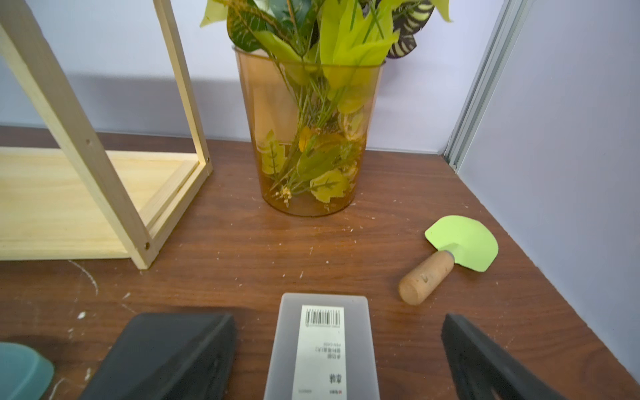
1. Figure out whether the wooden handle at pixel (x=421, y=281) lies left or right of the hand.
Right.
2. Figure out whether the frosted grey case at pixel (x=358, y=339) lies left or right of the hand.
Right.
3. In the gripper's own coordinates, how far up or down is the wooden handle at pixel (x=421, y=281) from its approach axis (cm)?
Down 6.0 centimeters.
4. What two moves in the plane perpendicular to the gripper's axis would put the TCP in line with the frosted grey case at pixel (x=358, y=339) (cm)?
Right 2.2 centimeters / down 7.1 centimeters.
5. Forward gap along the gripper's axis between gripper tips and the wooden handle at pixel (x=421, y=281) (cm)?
Approx. 8.6 centimeters.
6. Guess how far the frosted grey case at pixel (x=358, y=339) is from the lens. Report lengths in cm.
Approx. 16.5 centimeters.
